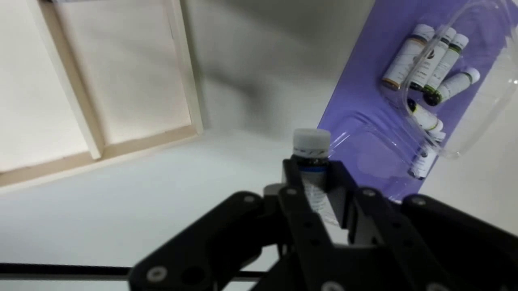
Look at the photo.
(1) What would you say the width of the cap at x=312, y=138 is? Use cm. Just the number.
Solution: 2.1
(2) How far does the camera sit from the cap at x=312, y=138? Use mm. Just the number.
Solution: 168
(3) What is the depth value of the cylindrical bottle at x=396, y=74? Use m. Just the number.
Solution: 0.353
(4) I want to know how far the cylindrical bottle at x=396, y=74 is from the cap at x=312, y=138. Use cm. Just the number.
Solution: 24.2
